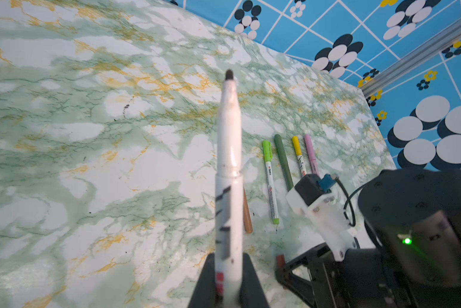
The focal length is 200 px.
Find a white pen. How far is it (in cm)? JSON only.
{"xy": [229, 192], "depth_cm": 7.2}
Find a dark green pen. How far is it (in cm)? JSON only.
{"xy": [277, 137], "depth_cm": 39.6}
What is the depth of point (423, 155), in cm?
63.2
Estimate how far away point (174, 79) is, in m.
0.340
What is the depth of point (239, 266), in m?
0.074
